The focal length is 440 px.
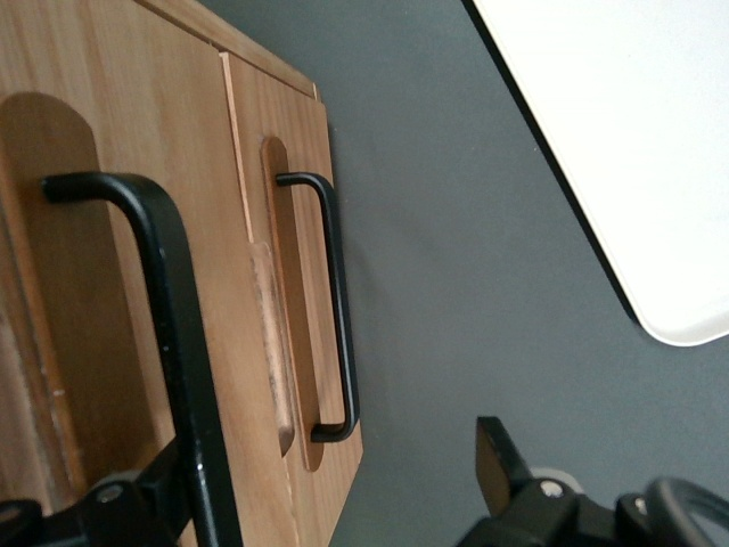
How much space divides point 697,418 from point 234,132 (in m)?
0.41

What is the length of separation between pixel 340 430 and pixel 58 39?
0.24m

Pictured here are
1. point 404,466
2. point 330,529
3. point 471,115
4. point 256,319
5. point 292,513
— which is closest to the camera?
point 256,319

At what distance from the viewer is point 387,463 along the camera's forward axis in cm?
42.9

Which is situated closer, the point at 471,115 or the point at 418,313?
the point at 471,115

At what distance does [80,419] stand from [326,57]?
32.7cm

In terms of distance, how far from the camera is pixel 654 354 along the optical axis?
0.35m

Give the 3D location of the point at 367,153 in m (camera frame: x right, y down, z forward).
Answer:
(-0.002, -0.102, 0.369)

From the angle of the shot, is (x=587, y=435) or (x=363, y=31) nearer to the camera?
(x=363, y=31)

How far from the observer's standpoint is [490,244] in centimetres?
36.3

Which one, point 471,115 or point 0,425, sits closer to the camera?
point 0,425

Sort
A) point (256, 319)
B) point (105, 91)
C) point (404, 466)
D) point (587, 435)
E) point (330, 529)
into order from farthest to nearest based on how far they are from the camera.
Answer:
point (404, 466)
point (587, 435)
point (330, 529)
point (256, 319)
point (105, 91)

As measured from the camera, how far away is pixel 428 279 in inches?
15.00

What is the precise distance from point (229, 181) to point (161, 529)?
15.7 cm

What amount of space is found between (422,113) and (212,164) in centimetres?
21.0

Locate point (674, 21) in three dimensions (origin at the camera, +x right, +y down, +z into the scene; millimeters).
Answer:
(211, -175, 302)

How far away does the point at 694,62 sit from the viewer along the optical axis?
30.4 cm

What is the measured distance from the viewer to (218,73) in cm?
20.2

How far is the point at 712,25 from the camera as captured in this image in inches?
11.74

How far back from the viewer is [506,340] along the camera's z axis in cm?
37.8

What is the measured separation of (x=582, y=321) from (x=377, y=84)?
0.843ft

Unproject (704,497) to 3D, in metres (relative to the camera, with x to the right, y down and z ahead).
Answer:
(0.080, 0.053, 0.104)

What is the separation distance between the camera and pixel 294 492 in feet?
0.84
